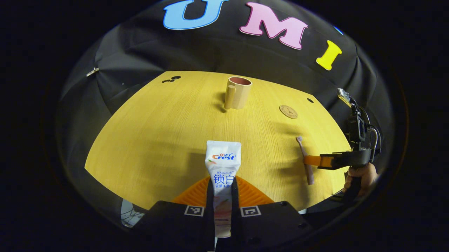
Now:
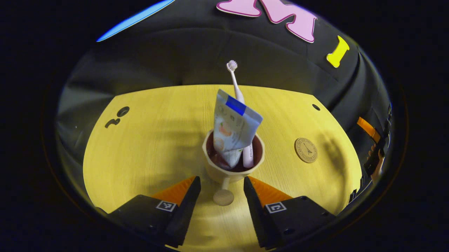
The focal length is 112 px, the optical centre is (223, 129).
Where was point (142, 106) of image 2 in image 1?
[190, 77]
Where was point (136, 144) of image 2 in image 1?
[186, 89]
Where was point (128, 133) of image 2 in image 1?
[181, 85]
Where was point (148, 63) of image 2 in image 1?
[199, 54]
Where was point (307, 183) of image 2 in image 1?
[284, 125]
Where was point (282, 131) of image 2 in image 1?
[271, 99]
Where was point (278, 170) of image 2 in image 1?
[262, 111]
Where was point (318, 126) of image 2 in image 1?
[304, 107]
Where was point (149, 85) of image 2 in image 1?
[195, 68]
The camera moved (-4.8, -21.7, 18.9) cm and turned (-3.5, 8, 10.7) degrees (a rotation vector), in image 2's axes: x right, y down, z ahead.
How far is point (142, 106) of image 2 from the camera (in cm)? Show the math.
Match in image 1: (190, 77)
Lens distortion: too large to triangulate
Depth: about 28.2 cm
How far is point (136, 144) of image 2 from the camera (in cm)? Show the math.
Match in image 1: (186, 89)
Lens distortion: too large to triangulate
Depth: about 20.2 cm
